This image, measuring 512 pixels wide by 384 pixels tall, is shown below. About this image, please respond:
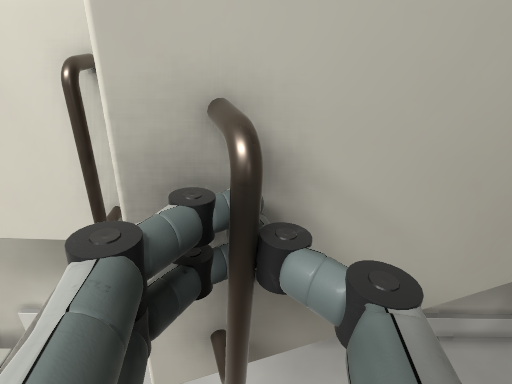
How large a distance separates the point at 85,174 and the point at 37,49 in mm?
95

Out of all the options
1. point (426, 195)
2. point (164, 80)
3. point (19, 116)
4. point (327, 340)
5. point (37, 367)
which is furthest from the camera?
point (327, 340)

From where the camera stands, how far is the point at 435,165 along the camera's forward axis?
0.168 m

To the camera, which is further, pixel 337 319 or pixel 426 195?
pixel 426 195

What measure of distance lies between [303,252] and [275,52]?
7.2 cm

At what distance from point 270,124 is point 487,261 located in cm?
23.8

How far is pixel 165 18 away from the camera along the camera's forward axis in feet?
0.306

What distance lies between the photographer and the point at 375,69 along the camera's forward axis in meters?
0.127

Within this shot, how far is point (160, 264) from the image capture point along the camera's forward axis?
0.082m

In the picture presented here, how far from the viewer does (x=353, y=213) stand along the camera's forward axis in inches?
6.47

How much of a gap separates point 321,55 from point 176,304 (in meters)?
0.104

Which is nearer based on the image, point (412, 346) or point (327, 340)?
point (412, 346)

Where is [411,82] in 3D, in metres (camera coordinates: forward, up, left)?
(0.136, 0.050, -0.071)

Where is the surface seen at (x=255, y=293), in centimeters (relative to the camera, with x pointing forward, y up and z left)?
(16.8, -5.7, 0.0)

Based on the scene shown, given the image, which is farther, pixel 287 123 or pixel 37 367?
pixel 287 123

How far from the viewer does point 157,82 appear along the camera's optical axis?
0.101 meters

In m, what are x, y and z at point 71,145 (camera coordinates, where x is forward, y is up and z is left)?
(0.250, 0.039, 0.154)

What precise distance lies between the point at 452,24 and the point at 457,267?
18.3 cm

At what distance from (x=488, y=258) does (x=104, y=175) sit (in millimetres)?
331

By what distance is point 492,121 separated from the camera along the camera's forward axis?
0.548 ft

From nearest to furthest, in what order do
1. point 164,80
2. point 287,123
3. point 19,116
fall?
1. point 164,80
2. point 287,123
3. point 19,116

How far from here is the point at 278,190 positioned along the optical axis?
5.49 inches

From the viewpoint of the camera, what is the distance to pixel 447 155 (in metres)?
0.168
